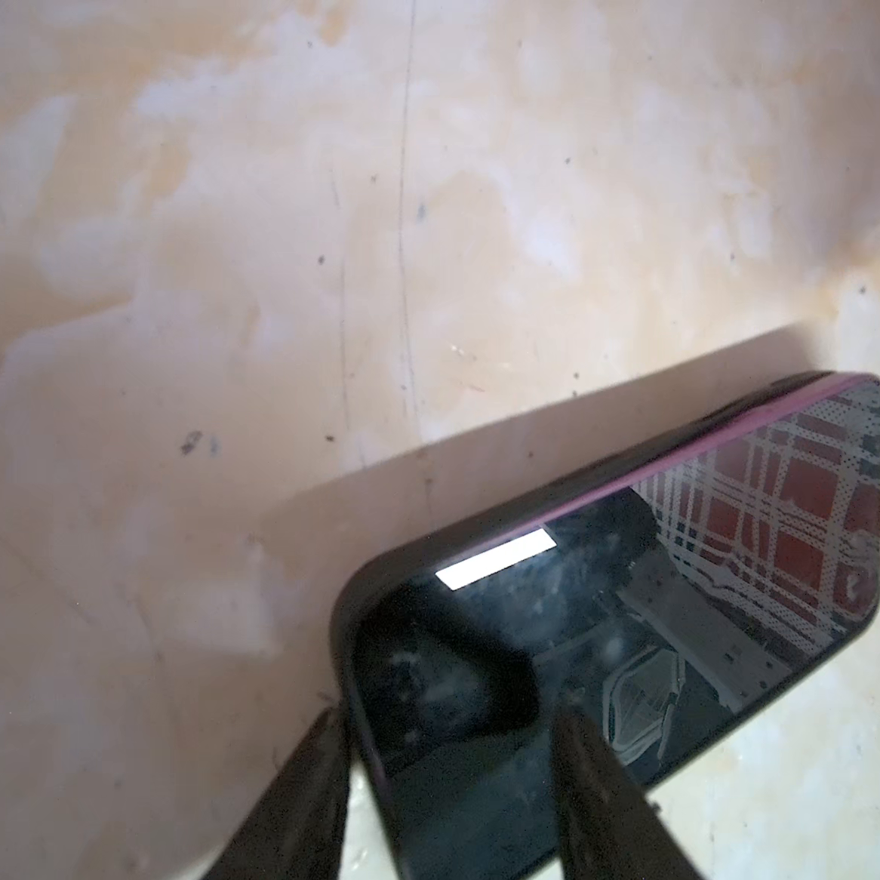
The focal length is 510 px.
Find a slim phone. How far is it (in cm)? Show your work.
Location: (644, 595)
Endpoints: (572, 473), (695, 755)
Size in the image = √((695 - 572)² + (755 - 473)²) = 308 px
Actual size ≈ 7.1 cm
Distance = focal length × actual size / size in the image = 510 × 7.1 / 308 = 11.8 cm
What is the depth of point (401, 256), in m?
0.097
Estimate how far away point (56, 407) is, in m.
0.078
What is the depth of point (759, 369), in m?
0.136
